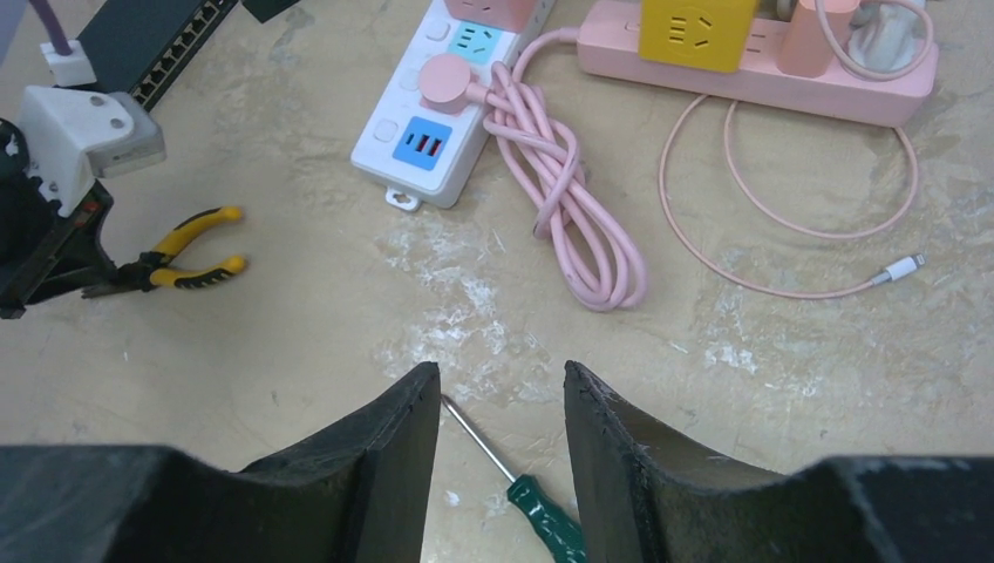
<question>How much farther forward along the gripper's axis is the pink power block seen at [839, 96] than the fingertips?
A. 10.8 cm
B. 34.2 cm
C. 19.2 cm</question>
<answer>C</answer>
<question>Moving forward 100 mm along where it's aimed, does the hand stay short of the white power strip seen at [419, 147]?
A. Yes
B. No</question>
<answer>A</answer>
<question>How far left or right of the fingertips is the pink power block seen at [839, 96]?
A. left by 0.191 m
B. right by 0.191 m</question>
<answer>B</answer>
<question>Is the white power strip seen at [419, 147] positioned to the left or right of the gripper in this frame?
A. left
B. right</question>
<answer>A</answer>
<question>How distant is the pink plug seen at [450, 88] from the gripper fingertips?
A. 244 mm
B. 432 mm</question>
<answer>A</answer>
